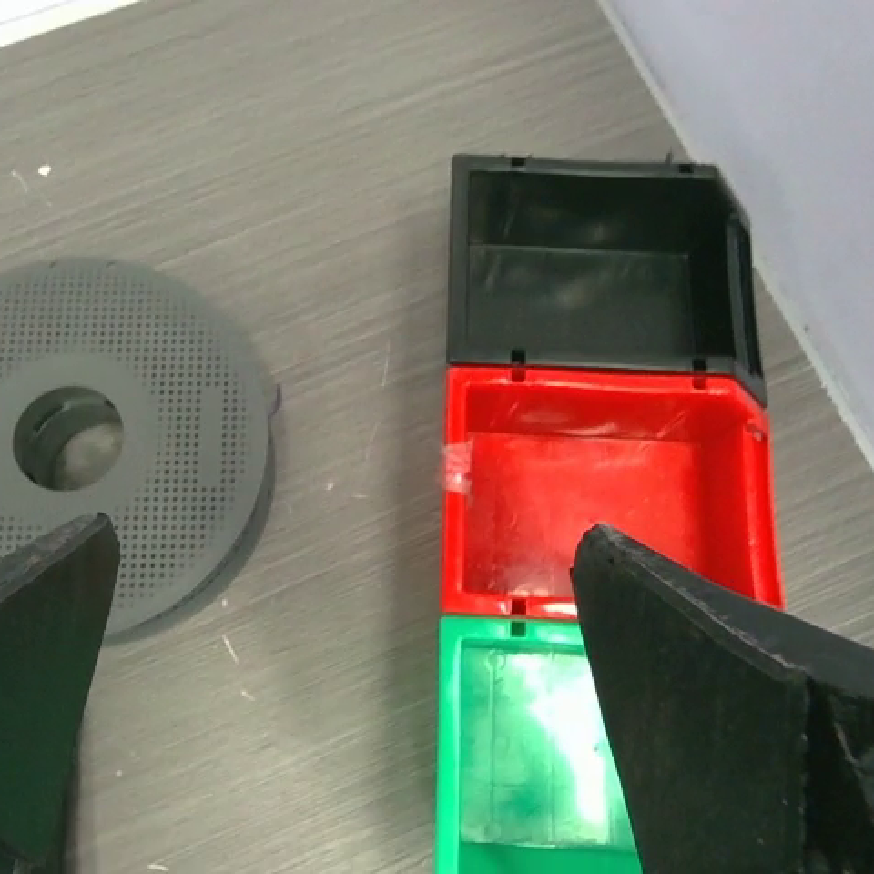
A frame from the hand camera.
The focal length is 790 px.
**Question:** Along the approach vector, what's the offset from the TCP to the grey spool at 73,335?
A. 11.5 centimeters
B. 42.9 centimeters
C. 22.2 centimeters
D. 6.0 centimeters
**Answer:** C

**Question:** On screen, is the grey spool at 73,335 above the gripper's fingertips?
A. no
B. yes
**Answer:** B

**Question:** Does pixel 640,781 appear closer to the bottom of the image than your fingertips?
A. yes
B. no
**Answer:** A

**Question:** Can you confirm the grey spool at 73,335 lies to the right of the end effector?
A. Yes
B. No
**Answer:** B

